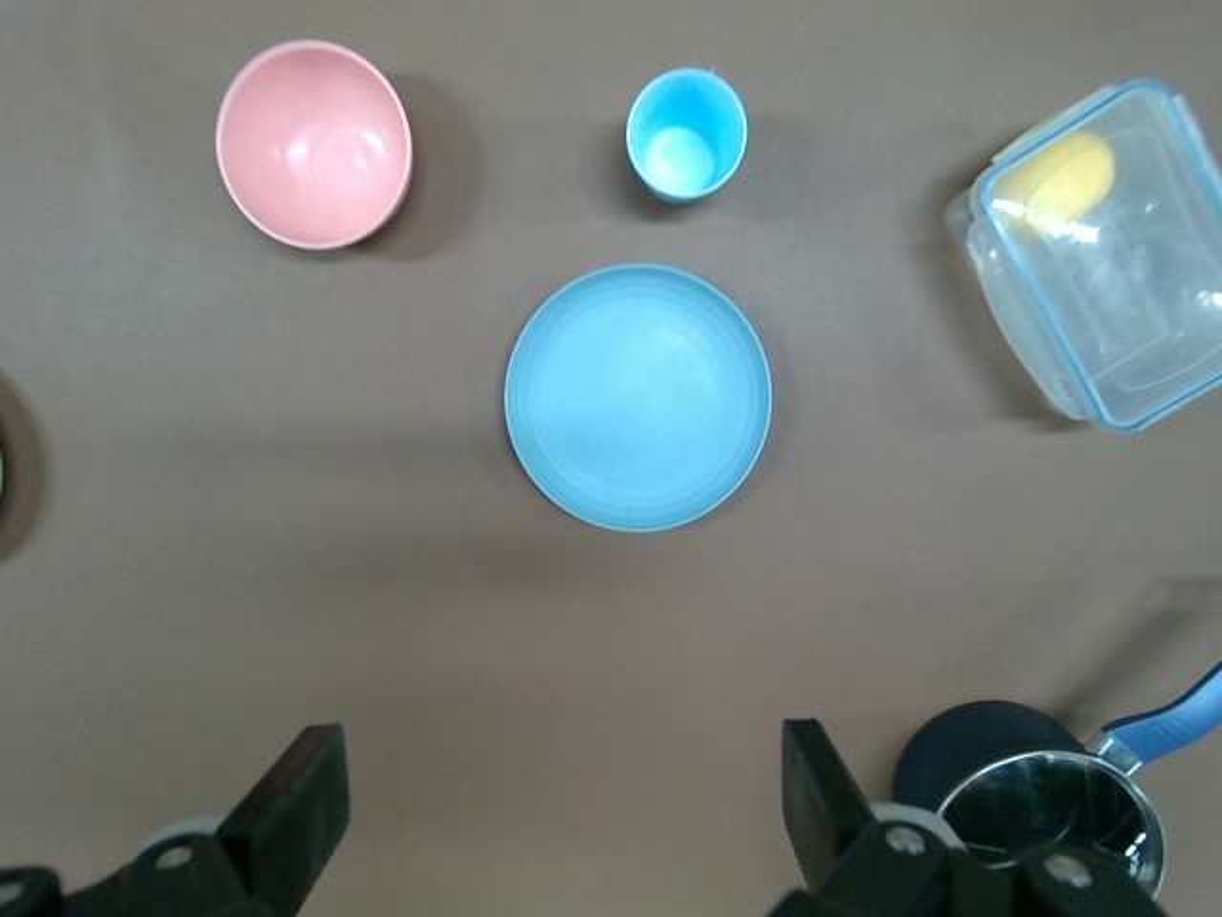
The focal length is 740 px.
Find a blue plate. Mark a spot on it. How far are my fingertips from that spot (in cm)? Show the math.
Where the fingertips would meet: at (567, 730), depth ≈ 16.4 cm
Blue plate: at (638, 398), depth ≈ 57.4 cm
Ahead = object depth - fingertip depth = 57.4 - 16.4 = 41.0 cm
Right of the fingertips ≈ 2.8 cm
Down from the fingertips ≈ -10.9 cm
Total distance = √(ahead² + right² + down²) = √(41.0² + 2.8² + (-10.9)²) = 42.5 cm
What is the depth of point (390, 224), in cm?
56.2
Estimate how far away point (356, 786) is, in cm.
62.8
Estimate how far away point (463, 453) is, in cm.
58.5
